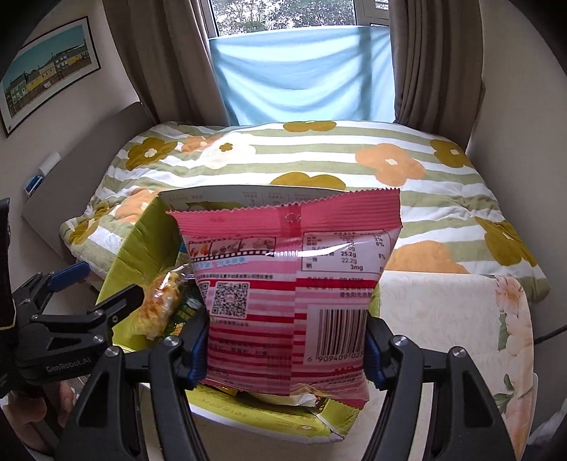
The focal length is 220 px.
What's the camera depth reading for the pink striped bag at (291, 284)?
91 mm.
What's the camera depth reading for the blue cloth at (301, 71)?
1035 mm.
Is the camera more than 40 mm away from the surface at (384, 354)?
Yes.
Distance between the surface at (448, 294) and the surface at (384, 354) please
307 mm.
